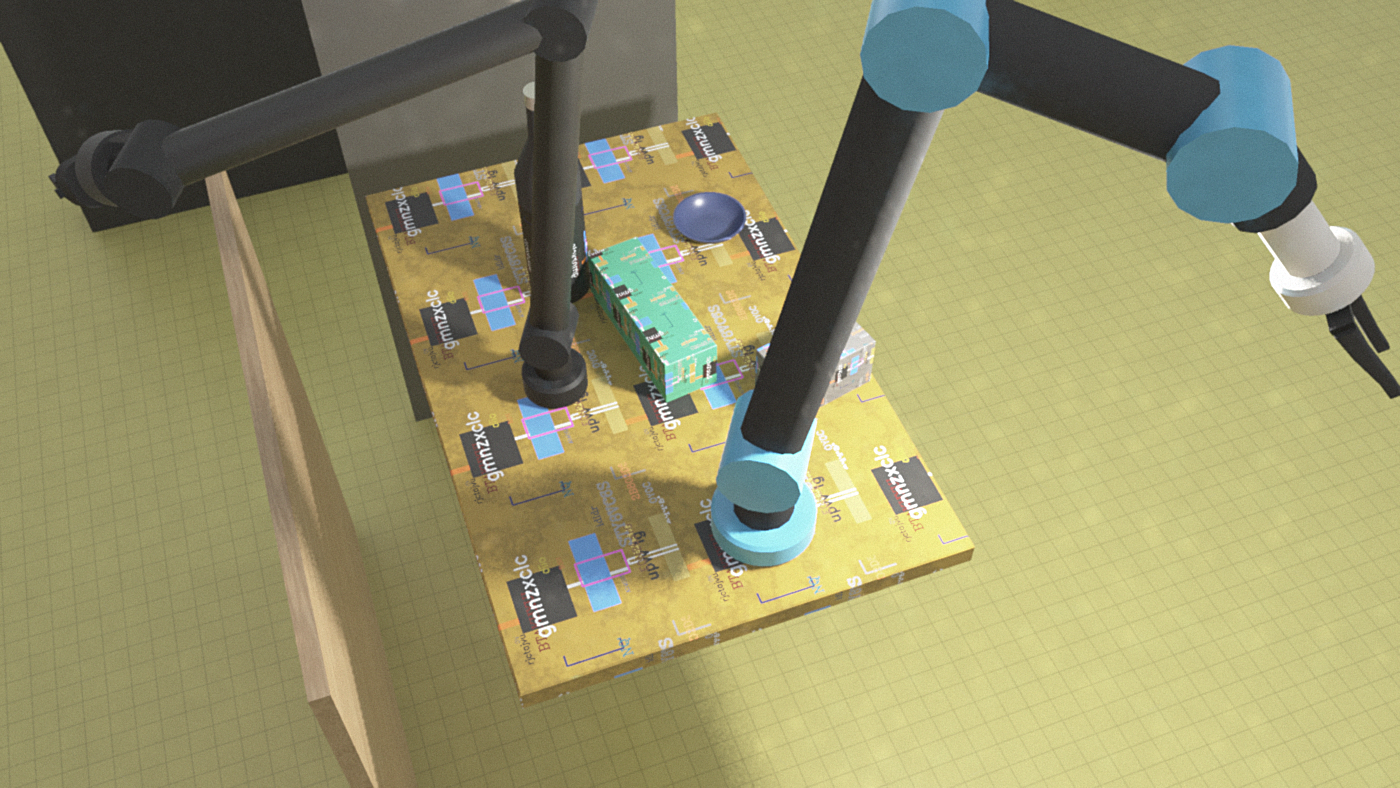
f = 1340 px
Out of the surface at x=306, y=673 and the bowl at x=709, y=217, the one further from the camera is the bowl at x=709, y=217.
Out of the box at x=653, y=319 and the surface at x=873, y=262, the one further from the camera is the box at x=653, y=319.
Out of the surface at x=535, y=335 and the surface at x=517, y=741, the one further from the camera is the surface at x=517, y=741.
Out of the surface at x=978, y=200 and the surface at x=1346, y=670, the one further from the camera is the surface at x=978, y=200.
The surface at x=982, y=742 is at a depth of 2.06 m.
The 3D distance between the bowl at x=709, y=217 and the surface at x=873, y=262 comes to 0.69 m.
